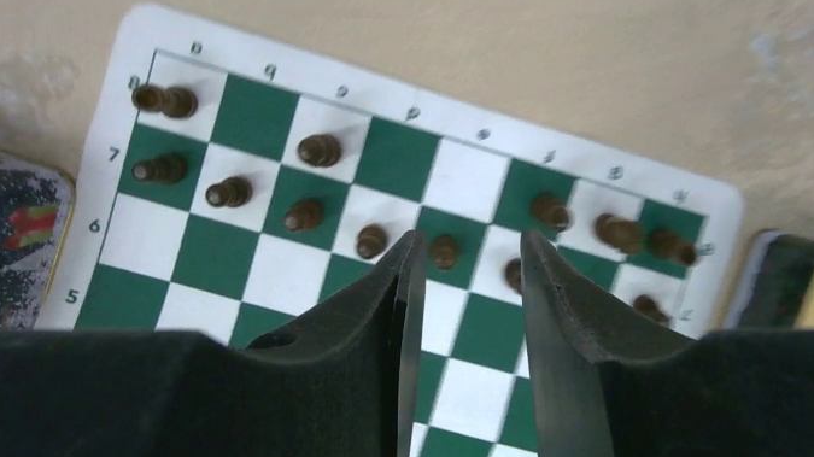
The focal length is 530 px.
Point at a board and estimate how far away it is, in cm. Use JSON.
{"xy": [176, 263], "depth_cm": 26.4}
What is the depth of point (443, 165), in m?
0.270
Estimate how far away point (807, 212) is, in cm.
28.7
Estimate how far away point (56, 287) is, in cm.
26.1
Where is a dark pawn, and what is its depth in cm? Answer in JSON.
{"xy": [165, 169], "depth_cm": 24.7}
